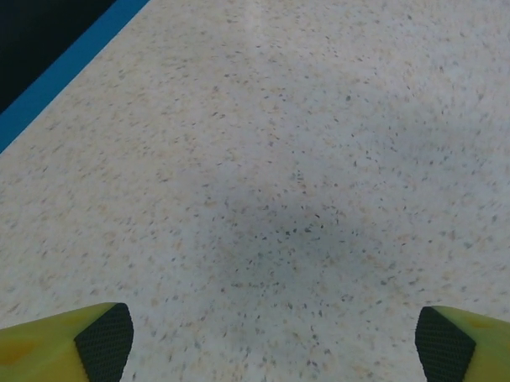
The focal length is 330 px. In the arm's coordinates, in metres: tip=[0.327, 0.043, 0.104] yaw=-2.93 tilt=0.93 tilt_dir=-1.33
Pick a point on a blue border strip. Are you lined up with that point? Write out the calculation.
Blue border strip: pixel (59, 75)
Spot straight below the gripper: (282, 340)
Gap right in the image ≈ -0.197 m
Gap up in the image ≈ 0.216 m
Image right, in the arm's axes = (cos(yaw), sin(yaw)) = (cos(-2.93), sin(-2.93)) = (-0.978, -0.210)
Image up, in the arm's axes = (-sin(yaw), cos(yaw)) = (0.210, -0.978)
Move = gap right × image right + gap up × image up = -0.197 × (-0.978, -0.210) + 0.216 × (0.210, -0.978) = (0.238, -0.170) m
New position = tip + move = (0.327, 0.043) + (0.238, -0.170) = (0.565, -0.127) m
Length of the move = √(0.238² + (-0.170)²) = 0.292 m
Lined up (within 0.02 m)? 0.292 ≥ 0.02, so no
